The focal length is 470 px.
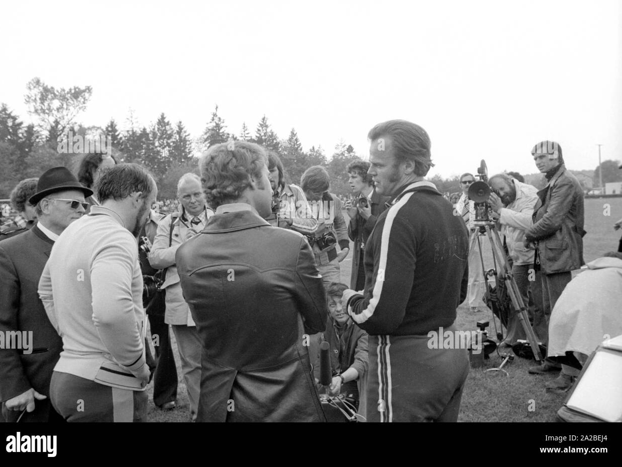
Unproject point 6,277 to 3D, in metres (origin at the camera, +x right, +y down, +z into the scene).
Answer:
(-1.40, 0.20, 2.17)

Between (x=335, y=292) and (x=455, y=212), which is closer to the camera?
(x=455, y=212)

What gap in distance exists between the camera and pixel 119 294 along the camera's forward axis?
177 cm

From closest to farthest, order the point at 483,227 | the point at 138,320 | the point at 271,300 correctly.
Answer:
the point at 271,300 → the point at 138,320 → the point at 483,227

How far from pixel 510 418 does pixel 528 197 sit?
8.64 feet

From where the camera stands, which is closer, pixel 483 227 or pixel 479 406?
pixel 479 406

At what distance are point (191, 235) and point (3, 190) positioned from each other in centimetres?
545

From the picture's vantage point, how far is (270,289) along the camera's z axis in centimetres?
168

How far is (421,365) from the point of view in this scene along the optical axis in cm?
182

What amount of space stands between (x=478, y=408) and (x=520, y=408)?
32cm

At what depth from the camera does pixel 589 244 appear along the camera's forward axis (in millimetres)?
10399

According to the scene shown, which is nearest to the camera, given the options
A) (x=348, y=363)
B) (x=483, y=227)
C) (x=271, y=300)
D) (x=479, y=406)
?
(x=271, y=300)

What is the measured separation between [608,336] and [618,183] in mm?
893

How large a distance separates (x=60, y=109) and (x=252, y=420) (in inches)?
409

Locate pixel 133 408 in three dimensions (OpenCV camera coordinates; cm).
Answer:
(-76, 75, 201)

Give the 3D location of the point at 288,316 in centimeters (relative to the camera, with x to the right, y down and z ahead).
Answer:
(-8, 30, 173)

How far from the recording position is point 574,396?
5.77ft

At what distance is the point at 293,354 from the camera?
175 centimetres

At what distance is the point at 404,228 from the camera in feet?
5.71

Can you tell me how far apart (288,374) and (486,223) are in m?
2.97

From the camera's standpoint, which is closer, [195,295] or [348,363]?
[195,295]

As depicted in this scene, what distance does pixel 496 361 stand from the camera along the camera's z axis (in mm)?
4618

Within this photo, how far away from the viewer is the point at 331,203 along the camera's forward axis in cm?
475
